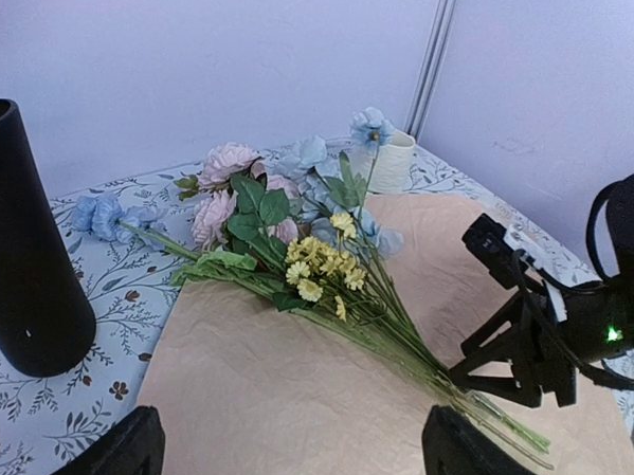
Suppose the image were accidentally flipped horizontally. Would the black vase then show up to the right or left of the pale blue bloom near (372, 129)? right
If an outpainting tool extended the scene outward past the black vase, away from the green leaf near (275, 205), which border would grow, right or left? left
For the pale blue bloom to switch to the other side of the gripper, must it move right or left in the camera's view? left
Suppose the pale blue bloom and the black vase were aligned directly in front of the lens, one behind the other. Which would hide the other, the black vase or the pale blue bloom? the black vase
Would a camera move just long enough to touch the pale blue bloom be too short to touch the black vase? no
